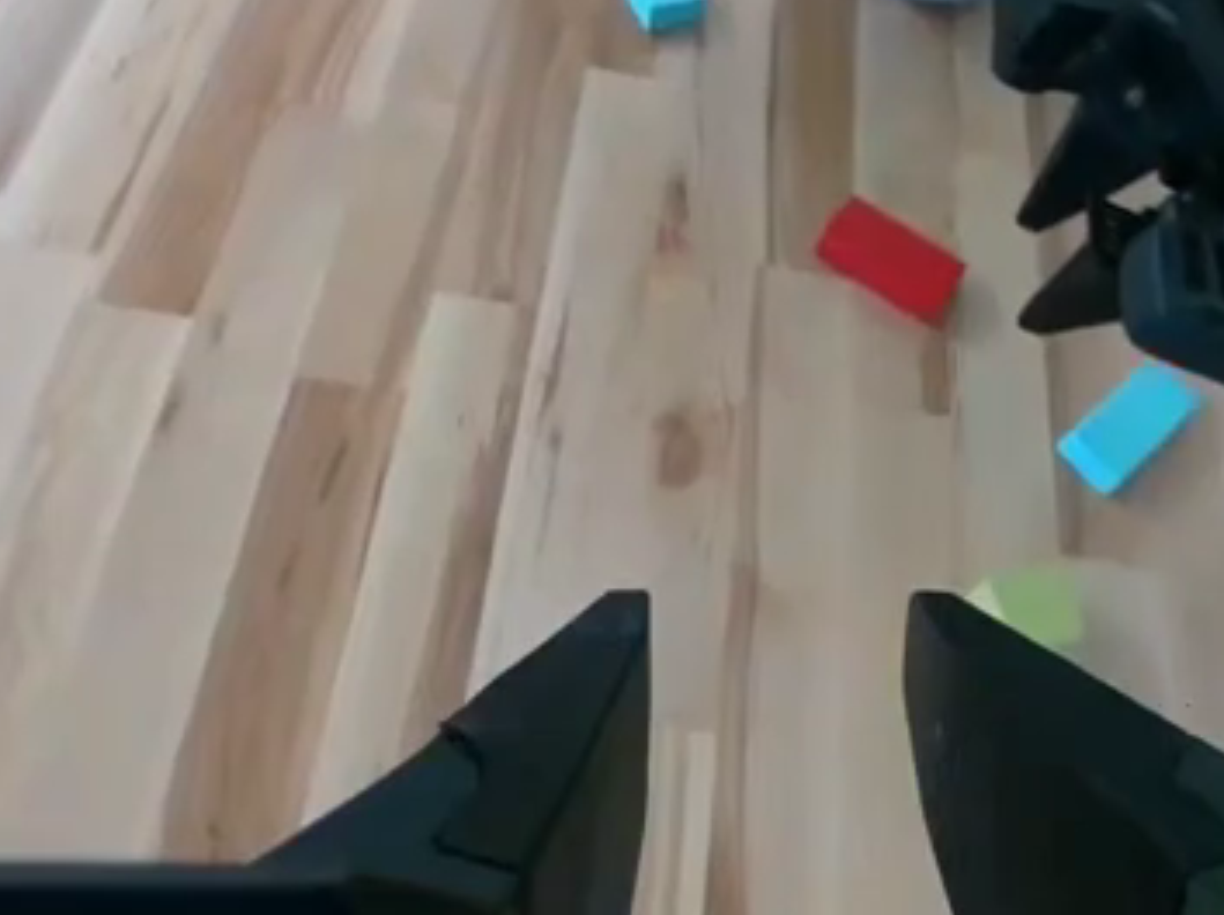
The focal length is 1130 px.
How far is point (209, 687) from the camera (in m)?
0.372
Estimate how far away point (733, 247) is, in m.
0.497
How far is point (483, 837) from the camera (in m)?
0.061
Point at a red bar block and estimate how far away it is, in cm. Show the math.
Position in the image: (875, 251)
Edges: (831, 225), (951, 295)
Apparent span = √((951 - 831)² + (295 - 225)²) = 139 px
Real span ≈ 6.1 cm
Distance = focal length · real span / apparent span = 1130 · 6.1 / 139 = 49.6 cm
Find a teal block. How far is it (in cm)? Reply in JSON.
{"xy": [1139, 421], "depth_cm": 46.8}
